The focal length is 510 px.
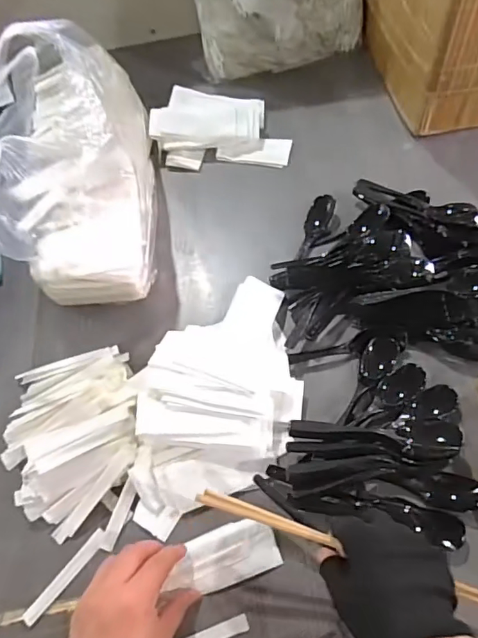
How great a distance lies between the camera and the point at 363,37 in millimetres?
757

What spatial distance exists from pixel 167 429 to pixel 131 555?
0.359ft

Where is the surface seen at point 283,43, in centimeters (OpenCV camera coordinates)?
(6.5, -38.0, 73.3)

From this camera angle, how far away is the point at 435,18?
21.78 inches

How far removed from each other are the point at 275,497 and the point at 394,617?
0.14 m

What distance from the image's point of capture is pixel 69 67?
1.506ft

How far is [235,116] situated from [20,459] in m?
0.47

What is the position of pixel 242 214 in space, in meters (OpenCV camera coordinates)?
(0.006, -0.128, 0.639)

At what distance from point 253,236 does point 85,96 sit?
0.24 m

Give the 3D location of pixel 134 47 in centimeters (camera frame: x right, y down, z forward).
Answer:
(-15.5, -40.7, 81.7)

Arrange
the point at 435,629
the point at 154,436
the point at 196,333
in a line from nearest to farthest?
the point at 435,629 < the point at 154,436 < the point at 196,333

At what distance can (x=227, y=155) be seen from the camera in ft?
2.21

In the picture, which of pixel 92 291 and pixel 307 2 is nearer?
pixel 92 291

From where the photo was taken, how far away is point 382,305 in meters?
0.53

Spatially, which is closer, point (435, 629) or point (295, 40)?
point (435, 629)

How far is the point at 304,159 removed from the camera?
2.184ft

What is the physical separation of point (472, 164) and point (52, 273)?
1.738 ft

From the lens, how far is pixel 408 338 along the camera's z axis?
1.705ft

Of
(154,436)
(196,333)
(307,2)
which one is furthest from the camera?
(307,2)

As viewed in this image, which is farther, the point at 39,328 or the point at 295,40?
the point at 295,40

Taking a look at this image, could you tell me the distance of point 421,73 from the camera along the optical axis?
0.60 meters

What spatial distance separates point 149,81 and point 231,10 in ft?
0.51

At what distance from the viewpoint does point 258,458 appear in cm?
47.5
